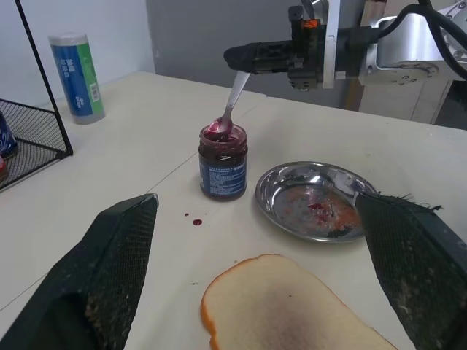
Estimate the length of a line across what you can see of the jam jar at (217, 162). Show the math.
Physical size ≈ 5.3 cm
Endpoints: (199, 164), (246, 161)
Size in the image = sqrt((246 - 199)^2 + (164 - 161)^2) = 47 px
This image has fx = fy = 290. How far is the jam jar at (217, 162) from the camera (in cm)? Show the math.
Depth = focal length * physical size / size in the image = 290 * 5.3 / 47 = 32.7 cm
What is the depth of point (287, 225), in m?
0.30
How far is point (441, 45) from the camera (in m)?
0.22
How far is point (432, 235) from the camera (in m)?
0.07
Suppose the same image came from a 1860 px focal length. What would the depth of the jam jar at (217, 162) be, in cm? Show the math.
Depth = focal length * physical size / size in the image = 1860 * 5.3 / 47 = 209.7 cm
